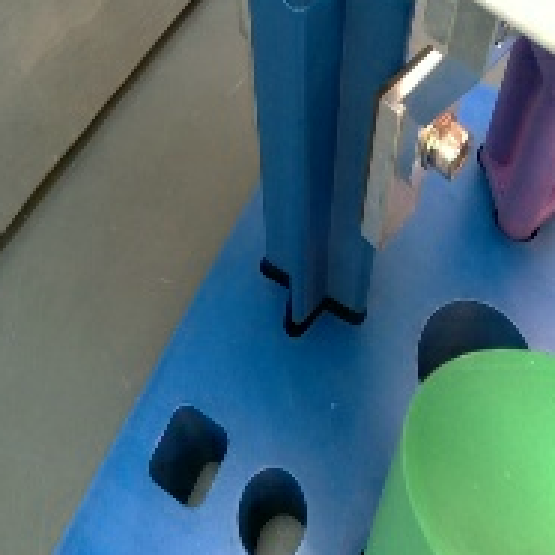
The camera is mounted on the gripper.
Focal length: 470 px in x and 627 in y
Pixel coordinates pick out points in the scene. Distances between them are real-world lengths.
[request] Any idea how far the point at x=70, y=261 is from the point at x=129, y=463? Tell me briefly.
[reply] About 13.3 centimetres.
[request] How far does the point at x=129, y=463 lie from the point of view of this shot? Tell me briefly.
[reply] About 16.5 centimetres.
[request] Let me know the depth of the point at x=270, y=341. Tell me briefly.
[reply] Roughly 18.0 centimetres.
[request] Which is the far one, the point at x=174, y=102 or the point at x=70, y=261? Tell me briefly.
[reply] Farther: the point at x=174, y=102
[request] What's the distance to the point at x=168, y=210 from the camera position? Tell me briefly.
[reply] The camera is 27.6 centimetres from the point at x=168, y=210.
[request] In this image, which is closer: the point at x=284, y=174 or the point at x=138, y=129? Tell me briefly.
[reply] The point at x=284, y=174 is closest.
